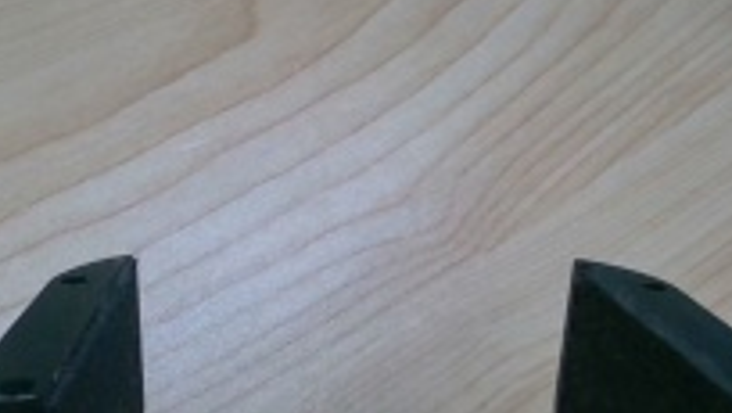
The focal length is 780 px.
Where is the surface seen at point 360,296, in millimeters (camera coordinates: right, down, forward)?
(-1, 17, 144)

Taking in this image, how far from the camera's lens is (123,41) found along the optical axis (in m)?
0.168

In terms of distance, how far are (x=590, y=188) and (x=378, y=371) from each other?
0.225 ft

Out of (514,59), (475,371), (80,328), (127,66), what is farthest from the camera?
(514,59)

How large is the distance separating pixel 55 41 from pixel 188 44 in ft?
0.093

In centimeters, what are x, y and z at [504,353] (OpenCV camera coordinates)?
(2.5, 2.7, 14.5)

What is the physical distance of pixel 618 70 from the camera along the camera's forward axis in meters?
0.202

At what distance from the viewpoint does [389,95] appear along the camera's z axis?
178mm

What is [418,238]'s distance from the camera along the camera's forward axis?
0.155m

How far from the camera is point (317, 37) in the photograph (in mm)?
183

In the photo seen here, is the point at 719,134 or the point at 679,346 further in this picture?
the point at 719,134

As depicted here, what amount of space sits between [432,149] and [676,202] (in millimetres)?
56

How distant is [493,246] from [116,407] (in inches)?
3.66

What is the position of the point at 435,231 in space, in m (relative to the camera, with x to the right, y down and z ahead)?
(0.013, 0.005, 0.158)

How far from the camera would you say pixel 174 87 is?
16.4 centimetres

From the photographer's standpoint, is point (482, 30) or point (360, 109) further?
point (482, 30)

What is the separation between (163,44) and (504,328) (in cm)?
9.4

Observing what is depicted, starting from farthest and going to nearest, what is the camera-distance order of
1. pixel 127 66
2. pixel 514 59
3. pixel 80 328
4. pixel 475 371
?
pixel 514 59
pixel 127 66
pixel 475 371
pixel 80 328

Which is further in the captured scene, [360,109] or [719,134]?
[719,134]

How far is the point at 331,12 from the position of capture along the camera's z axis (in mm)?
190

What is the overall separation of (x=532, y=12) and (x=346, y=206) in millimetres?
85

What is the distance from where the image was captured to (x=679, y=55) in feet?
0.697

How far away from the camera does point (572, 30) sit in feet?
0.681
